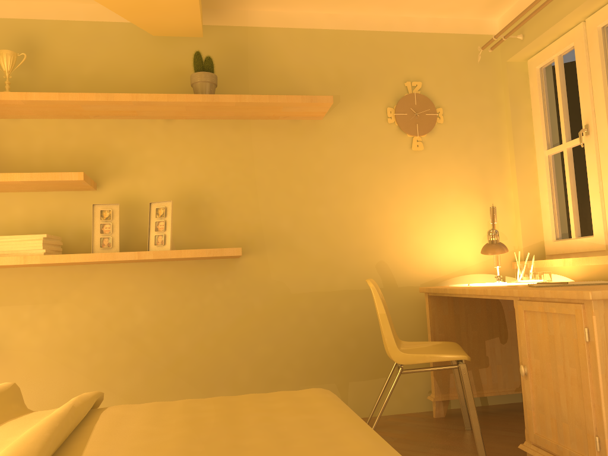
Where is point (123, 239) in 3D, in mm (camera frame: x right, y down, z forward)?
(-984, 63, 2866)

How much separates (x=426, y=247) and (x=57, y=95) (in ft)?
7.12

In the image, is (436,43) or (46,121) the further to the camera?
(436,43)

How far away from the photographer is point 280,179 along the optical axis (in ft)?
10.00

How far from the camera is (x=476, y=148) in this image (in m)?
3.28

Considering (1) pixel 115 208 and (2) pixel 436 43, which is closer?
(1) pixel 115 208

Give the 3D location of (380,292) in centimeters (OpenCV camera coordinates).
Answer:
(39, 33, 271)

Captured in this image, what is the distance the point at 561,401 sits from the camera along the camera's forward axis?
1832 millimetres

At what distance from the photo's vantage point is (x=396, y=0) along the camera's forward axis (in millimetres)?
3092

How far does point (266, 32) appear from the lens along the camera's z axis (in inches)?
123

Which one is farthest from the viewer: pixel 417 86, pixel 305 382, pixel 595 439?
pixel 417 86

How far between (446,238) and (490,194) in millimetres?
410

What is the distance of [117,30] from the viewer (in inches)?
117

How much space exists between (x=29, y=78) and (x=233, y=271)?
1.53m

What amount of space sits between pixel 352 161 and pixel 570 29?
1.39 m

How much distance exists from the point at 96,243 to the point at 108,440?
5.08 ft

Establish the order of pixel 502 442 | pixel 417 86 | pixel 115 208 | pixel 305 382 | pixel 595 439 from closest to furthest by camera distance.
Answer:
pixel 595 439 < pixel 502 442 < pixel 115 208 < pixel 305 382 < pixel 417 86

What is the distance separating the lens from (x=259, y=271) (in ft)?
9.76

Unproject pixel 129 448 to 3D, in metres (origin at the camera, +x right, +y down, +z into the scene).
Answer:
(-0.41, 0.52, 1.24)

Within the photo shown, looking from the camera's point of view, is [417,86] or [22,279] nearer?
[22,279]

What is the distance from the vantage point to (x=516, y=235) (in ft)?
10.7

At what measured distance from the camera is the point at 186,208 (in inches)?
116

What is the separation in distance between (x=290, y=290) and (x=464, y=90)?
5.44 feet
